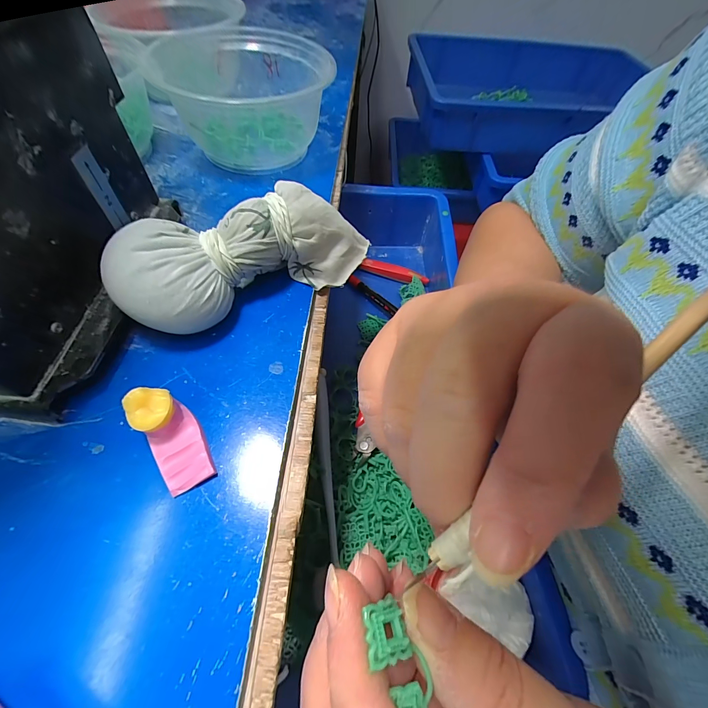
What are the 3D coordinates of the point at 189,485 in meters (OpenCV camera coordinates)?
(-0.072, 0.057, 0.145)

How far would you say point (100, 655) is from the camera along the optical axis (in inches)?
4.56

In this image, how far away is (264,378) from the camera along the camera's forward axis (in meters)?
0.178

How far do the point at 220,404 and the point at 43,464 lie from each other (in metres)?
0.078

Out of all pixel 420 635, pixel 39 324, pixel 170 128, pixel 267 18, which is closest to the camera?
pixel 420 635

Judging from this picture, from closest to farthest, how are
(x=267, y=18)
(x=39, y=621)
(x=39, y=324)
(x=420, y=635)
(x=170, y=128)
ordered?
(x=420, y=635)
(x=39, y=621)
(x=39, y=324)
(x=170, y=128)
(x=267, y=18)

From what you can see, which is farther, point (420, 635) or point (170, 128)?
point (170, 128)

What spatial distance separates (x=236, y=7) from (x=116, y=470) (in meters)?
0.423

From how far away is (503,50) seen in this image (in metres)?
0.633

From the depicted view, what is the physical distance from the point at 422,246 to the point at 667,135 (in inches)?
11.08

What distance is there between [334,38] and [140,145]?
13.54 inches

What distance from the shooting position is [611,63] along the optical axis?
660mm

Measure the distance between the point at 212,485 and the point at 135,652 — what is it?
0.190ft

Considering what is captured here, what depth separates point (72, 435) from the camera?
0.513ft

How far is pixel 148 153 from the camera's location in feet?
0.917

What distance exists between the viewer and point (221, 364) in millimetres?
180

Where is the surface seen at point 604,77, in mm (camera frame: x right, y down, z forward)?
(500, -551, 662)

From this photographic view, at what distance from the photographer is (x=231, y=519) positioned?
0.464ft

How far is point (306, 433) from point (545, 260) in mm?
192

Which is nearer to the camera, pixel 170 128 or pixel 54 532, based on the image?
pixel 54 532

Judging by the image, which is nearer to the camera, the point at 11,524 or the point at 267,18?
the point at 11,524

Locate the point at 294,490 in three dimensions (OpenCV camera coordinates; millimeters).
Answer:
(-27, 63, 153)

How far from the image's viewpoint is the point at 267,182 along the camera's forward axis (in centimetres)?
26.9
